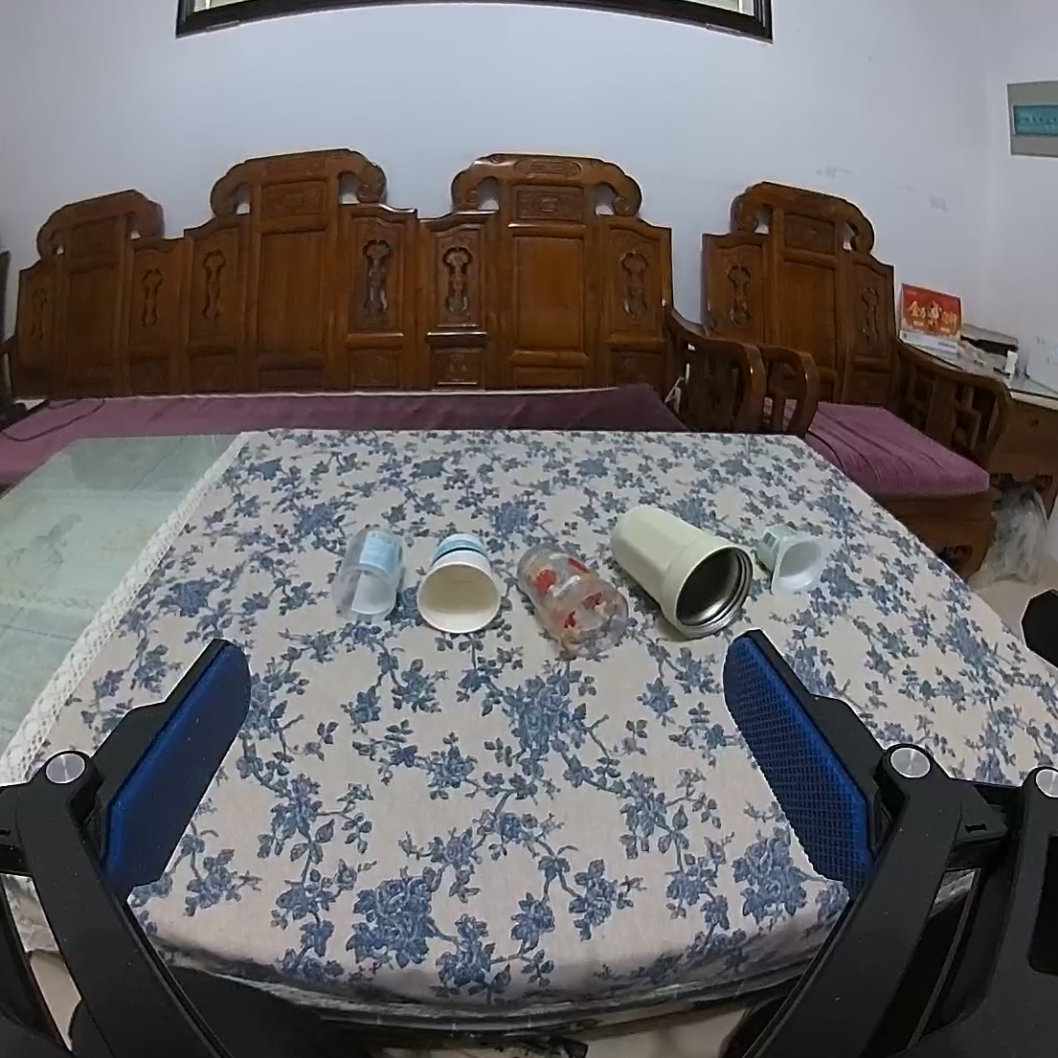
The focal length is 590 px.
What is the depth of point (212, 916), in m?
0.245
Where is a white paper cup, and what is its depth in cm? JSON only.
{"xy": [461, 591], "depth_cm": 50.0}
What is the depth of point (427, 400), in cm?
146.5
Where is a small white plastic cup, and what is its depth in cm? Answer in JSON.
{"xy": [790, 556], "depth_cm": 54.9}
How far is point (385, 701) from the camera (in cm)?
42.9
